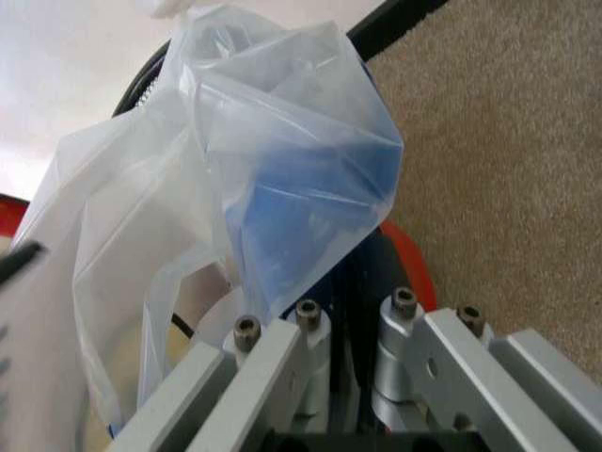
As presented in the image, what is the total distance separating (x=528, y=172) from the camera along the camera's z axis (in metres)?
0.309

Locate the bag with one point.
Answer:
(282, 178)

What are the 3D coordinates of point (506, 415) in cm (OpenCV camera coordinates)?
(3.8, 2.6, 5.6)

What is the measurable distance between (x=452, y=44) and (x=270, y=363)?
41.4 centimetres

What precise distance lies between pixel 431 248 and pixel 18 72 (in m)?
0.590

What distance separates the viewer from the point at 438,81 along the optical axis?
0.380 m

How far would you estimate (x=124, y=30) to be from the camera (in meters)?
0.394

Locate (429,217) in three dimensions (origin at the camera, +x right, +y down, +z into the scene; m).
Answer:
(0.156, -0.009, 0.361)

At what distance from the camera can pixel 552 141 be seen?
0.985 feet

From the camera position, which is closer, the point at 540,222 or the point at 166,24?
the point at 540,222

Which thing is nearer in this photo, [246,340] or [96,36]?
[246,340]

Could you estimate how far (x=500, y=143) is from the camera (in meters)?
0.329

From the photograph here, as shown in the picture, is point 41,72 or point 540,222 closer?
point 540,222

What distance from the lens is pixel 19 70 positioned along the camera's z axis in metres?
0.429

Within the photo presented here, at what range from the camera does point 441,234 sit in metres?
0.350

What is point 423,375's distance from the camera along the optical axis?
81mm

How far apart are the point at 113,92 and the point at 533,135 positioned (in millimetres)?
565

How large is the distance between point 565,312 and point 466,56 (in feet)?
0.771
